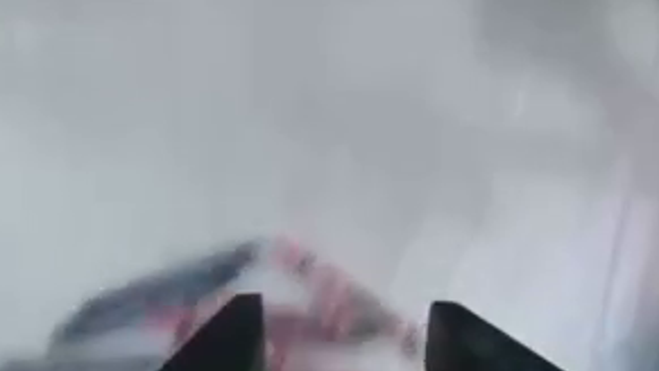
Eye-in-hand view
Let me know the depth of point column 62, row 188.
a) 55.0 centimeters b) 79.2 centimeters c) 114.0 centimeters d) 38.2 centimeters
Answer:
d) 38.2 centimeters
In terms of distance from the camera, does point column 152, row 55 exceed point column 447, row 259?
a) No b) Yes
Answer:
b) Yes
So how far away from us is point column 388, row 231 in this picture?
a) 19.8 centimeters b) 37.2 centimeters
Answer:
b) 37.2 centimeters
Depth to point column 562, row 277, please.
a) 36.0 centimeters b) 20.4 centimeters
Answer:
a) 36.0 centimeters
